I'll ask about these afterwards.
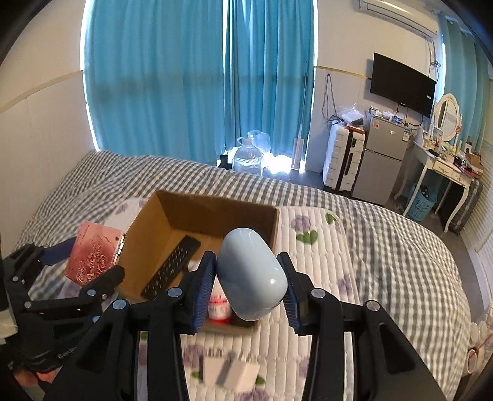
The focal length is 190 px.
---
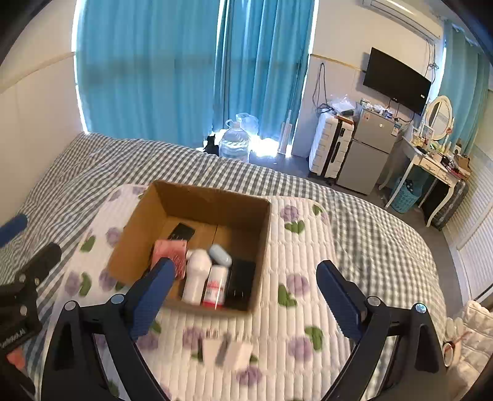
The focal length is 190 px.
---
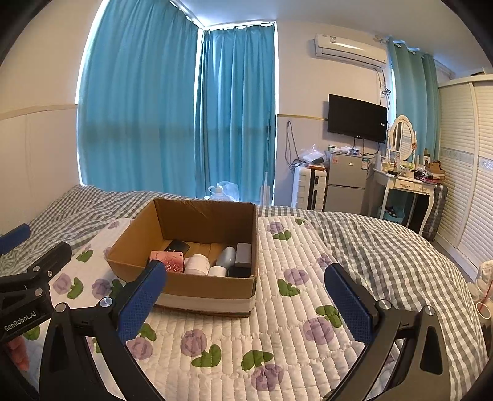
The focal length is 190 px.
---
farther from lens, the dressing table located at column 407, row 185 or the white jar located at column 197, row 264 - The dressing table
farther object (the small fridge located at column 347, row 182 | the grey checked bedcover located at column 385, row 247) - The small fridge
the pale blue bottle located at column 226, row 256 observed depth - 323 millimetres
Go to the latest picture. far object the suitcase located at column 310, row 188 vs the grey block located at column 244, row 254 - The suitcase
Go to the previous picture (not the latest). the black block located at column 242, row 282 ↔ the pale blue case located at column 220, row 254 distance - 58 millimetres
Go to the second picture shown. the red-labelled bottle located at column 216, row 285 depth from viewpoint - 277 millimetres
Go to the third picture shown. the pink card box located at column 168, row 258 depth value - 322 millimetres
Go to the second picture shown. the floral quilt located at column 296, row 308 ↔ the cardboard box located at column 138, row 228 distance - 297 millimetres
